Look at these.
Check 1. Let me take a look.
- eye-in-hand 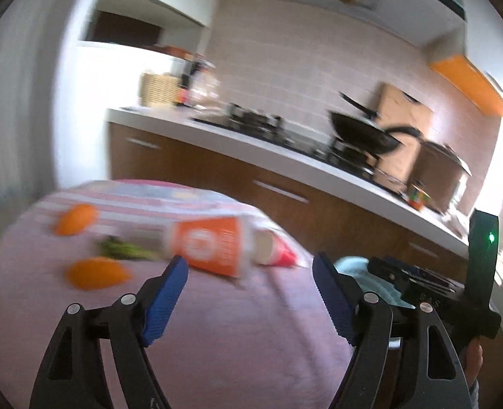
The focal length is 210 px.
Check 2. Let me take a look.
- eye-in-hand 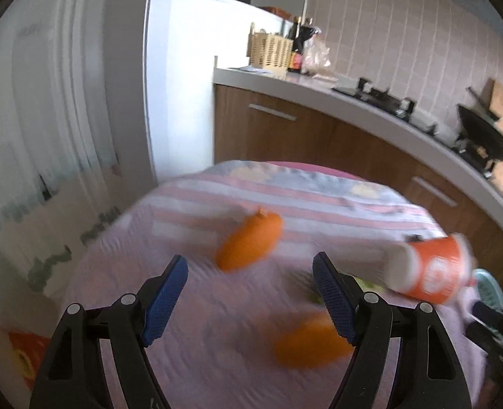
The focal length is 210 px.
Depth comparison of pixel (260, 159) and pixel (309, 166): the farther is pixel (260, 159).
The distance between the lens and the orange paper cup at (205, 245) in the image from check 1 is 26.5 cm.
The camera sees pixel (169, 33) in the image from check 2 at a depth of 35.5 cm.
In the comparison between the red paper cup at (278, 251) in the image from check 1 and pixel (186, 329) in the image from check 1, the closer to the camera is pixel (186, 329) in the image from check 1.
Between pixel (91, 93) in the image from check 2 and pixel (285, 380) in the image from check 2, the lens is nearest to pixel (285, 380) in the image from check 2.
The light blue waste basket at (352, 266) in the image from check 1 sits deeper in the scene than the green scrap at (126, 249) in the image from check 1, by 24.2 cm.
